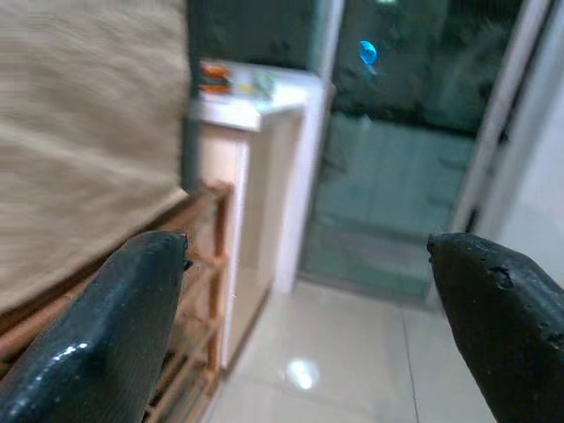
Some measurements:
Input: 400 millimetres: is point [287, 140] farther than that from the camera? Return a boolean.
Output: True
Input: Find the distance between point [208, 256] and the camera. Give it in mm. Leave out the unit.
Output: 818
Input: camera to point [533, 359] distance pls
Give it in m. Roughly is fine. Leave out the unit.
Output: 0.06
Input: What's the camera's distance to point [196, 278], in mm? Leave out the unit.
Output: 771
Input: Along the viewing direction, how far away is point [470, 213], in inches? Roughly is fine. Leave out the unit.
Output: 48
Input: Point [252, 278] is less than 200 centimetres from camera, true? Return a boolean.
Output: True
